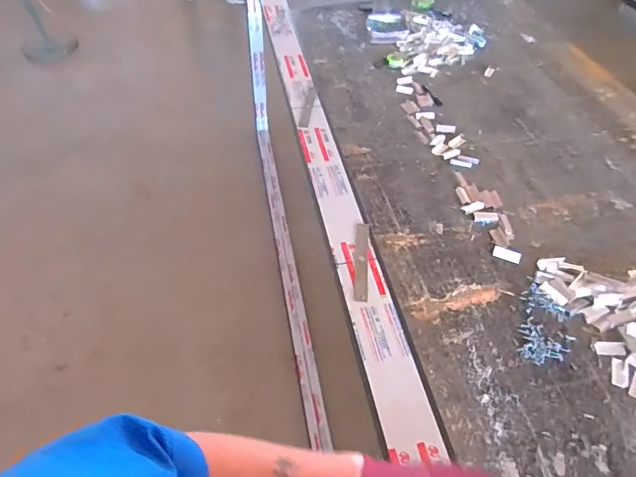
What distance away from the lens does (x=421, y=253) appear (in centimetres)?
115.9

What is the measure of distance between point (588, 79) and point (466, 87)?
0.520 m

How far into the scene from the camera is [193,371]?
1.637 m

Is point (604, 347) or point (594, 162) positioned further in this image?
point (594, 162)

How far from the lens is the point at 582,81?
1735mm

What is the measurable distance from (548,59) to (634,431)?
152.1 cm

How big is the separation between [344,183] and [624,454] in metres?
0.782

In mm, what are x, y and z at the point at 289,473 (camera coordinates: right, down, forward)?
(-27, 223, 400)

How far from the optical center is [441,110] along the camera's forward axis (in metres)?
1.571

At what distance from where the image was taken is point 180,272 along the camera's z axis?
1938 millimetres

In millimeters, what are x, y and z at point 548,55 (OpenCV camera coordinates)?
(987, -787, 1812)

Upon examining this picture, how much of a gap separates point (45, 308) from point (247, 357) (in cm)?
136.9

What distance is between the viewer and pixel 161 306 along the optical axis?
5.857 ft

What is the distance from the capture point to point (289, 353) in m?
1.692

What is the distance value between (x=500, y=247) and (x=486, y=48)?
1131 mm

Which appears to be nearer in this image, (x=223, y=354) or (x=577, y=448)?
(x=577, y=448)

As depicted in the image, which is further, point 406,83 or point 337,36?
point 337,36

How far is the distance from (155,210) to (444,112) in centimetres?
159.9

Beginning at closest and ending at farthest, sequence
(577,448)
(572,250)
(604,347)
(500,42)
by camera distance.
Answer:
(577,448), (604,347), (572,250), (500,42)

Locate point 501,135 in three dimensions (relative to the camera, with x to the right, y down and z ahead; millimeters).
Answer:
(646, -361, 1486)

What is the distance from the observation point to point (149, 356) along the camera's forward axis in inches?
66.05

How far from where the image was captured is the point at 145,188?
92.06 inches

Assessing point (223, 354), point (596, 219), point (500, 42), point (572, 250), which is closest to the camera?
point (572, 250)
